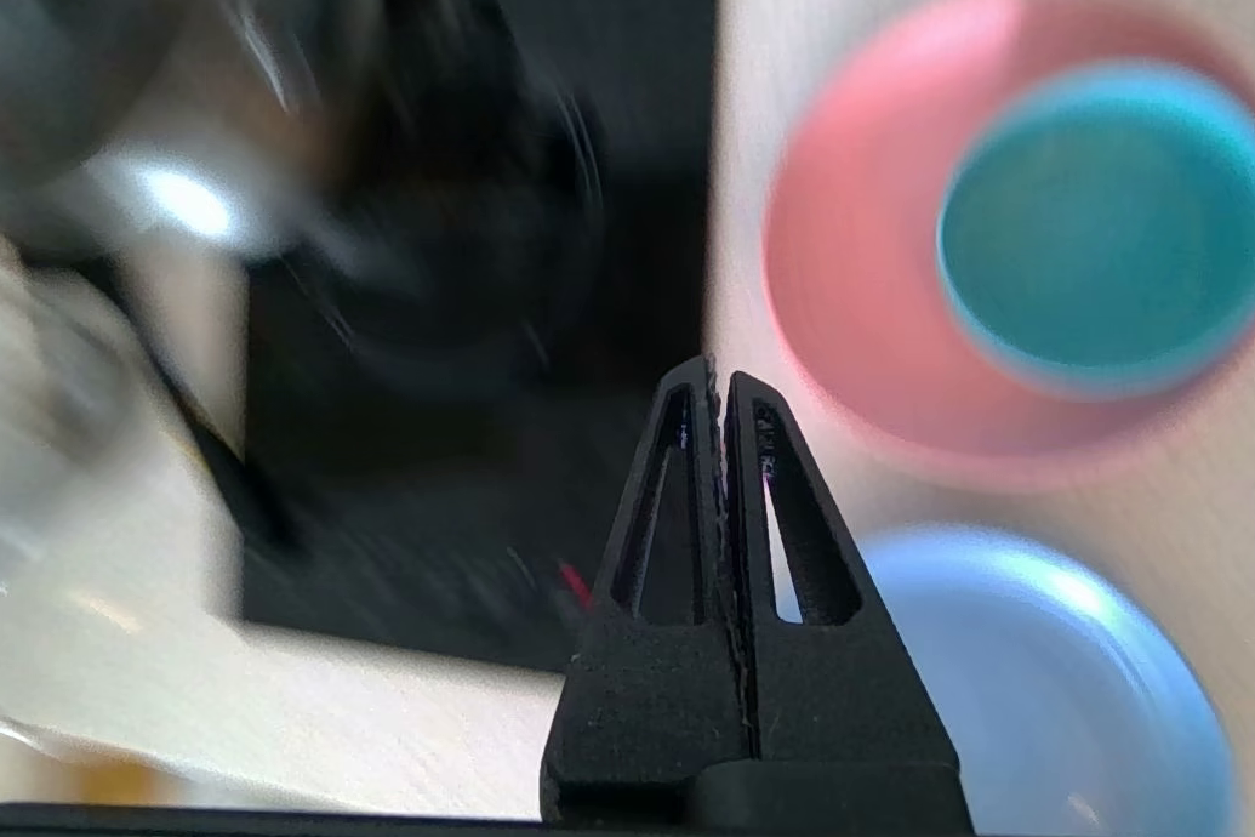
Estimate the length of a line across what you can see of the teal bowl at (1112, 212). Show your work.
Real size ≈ 14.1 cm
Edge pixels: (1112, 62), (1112, 397)
Size in the image = 397 - 62 = 335 px
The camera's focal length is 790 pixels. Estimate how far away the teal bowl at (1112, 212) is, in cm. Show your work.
Depth = focal length · real size / size in the image = 790 · 14.1 / 335 = 33.3 cm
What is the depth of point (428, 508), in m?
0.444
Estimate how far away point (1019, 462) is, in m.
0.325
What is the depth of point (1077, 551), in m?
0.340
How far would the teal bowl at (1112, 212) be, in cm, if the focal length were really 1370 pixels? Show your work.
Depth = focal length · real size / size in the image = 1370 · 14.1 / 335 = 57.7 cm
